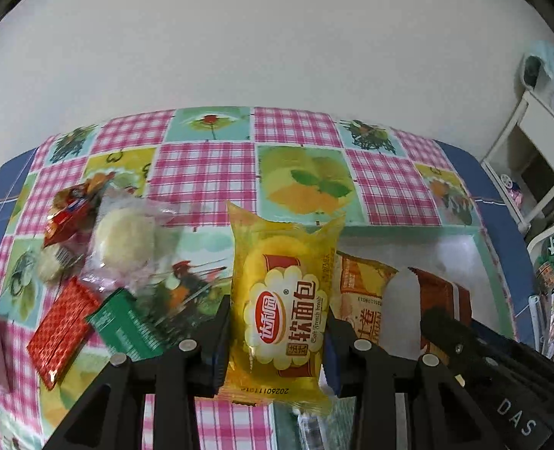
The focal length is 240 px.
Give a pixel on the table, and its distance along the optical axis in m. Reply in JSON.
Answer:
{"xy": [204, 170], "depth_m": 0.256}

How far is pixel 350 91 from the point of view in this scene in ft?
1.067

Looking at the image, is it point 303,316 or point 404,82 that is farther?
point 404,82

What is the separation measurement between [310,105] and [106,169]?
12.43 inches

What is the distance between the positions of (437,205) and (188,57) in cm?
41.3

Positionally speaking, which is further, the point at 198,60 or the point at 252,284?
the point at 198,60

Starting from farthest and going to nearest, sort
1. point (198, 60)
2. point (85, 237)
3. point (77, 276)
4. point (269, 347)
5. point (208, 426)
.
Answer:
point (198, 60), point (85, 237), point (77, 276), point (208, 426), point (269, 347)

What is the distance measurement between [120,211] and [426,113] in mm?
510

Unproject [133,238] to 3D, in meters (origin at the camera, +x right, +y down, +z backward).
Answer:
(-0.121, 0.010, -0.173)

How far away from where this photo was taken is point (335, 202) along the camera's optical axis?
25.4cm

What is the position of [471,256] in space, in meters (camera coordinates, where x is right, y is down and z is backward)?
(0.268, 0.038, -0.239)

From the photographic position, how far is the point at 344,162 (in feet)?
0.956

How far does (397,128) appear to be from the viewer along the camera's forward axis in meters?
0.382

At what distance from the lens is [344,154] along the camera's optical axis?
301 millimetres

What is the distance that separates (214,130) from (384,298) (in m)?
0.281

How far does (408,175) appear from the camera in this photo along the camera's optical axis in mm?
302

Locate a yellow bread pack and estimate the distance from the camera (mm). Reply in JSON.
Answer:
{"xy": [284, 307], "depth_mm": 86}

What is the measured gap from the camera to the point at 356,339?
8.1cm

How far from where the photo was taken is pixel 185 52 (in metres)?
0.249
